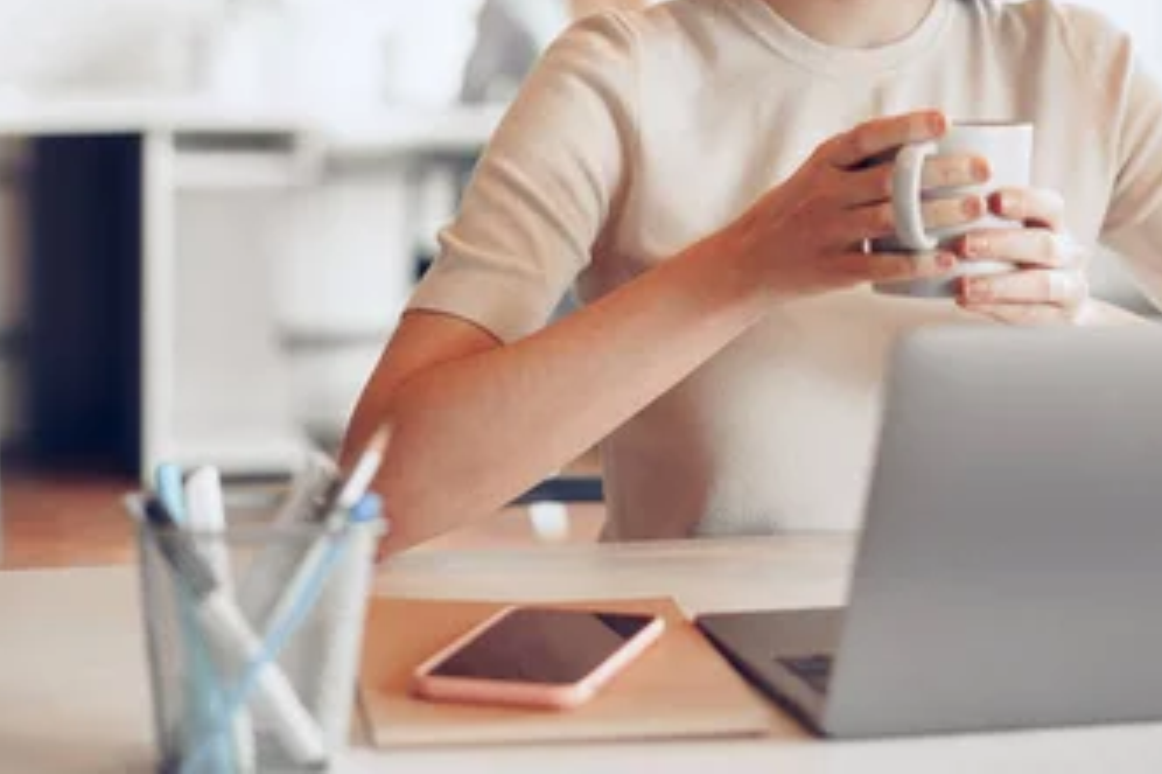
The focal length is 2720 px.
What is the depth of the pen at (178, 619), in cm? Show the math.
Edges: (177, 465), (206, 773)
Real size parallel to the image plane: about 11.5 cm
Apparent size = sqrt((206 - 177)^2 + (773 - 465)^2) = 309 px
Distance from the camera = focal length * real size / apparent size = 2720 * 11.5 / 309 = 101.2 cm
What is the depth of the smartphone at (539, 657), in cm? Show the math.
Edges: (413, 687), (663, 620)
Real size parallel to the image plane: about 11.2 cm
Apparent size = sqrt((663 - 413)^2 + (687 - 620)^2) = 259 px
Distance from the camera = focal length * real size / apparent size = 2720 * 11.2 / 259 = 117.6 cm
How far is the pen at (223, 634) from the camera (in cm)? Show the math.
Edges: (148, 493), (187, 773)
Real size parallel to the image plane: about 10.5 cm
Apparent size = sqrt((187 - 148)^2 + (773 - 493)^2) = 283 px
Distance from the camera = focal length * real size / apparent size = 2720 * 10.5 / 283 = 100.9 cm
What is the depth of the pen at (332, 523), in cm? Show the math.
Edges: (385, 429), (280, 646)
Real size parallel to the image plane: about 9.1 cm
Apparent size = sqrt((385 - 280)^2 + (646 - 429)^2) = 241 px
Distance from the camera = focal length * real size / apparent size = 2720 * 9.1 / 241 = 102.7 cm
